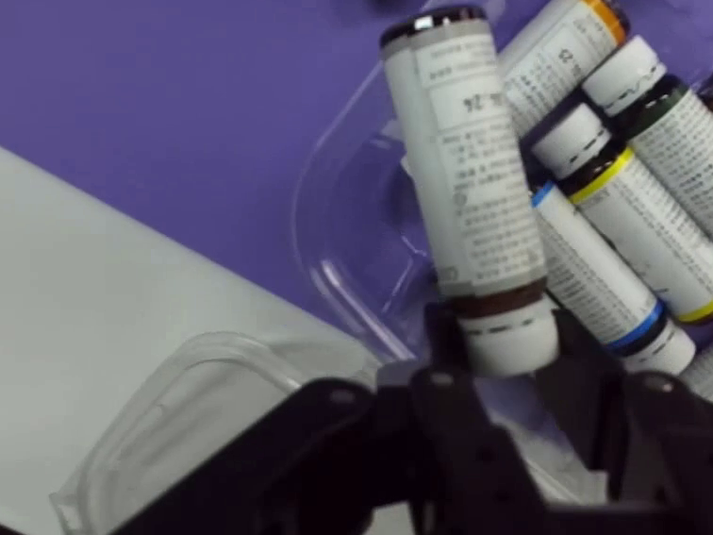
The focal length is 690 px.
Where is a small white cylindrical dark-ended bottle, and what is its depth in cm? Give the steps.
Location: (438, 48)
Opposite edges: (428, 12), (518, 373)
Size in the image = √((518 − 428)² + (373 − 12)²) = 372 px
True size ≈ 8.0 cm
Distance from the camera = focal length × true size / size in the image = 690 × 8.0 / 372 = 14.8 cm
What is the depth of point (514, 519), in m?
0.084
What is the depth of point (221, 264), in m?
0.255
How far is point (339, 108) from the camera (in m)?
0.237
